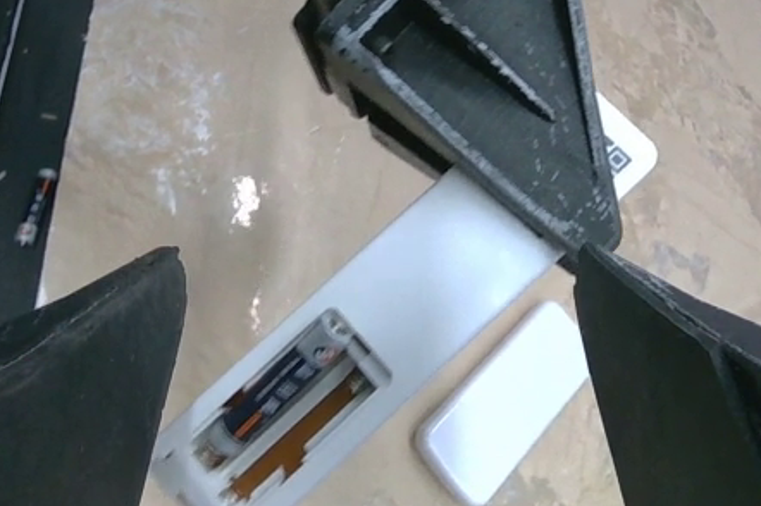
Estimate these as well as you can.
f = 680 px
(1) Tell the distance of the fingers tips to the batteries @ (281,394). Give it in mm.
Solution: ~47 mm
(2) Where does the white cover @ (501,407) sit, left or right, with respect to the gripper?
Solution: Right
(3) How much more must the gripper move forward for its fingers to be level with the white cover @ (501,407) in mm?
Solution: ~69 mm
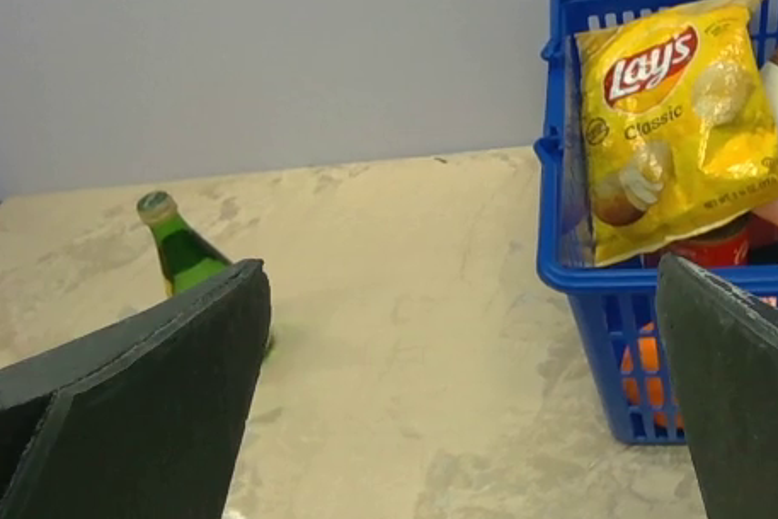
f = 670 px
(4) Tell the distance of the fingers tips to the blue basket @ (589,285). Give it in mm.
Solution: ~203 mm
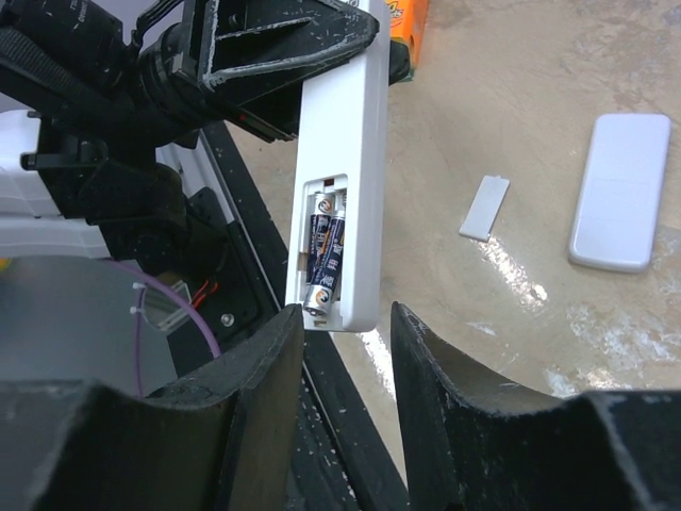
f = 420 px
(5) Tell the distance of the fingers tips to the remote @ (351,128). Give it in mm.
Solution: ~74 mm
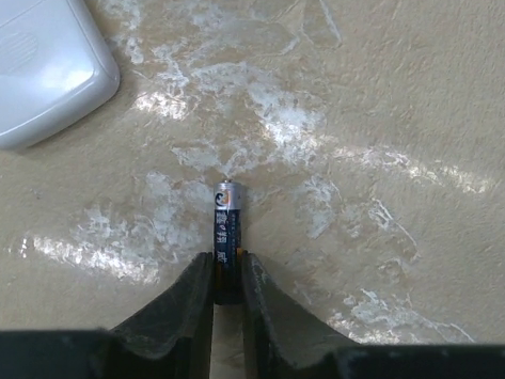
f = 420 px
(6) Tell the distance of the fingers tips to the thin dark battery. Give it in mm.
Solution: ~17 mm
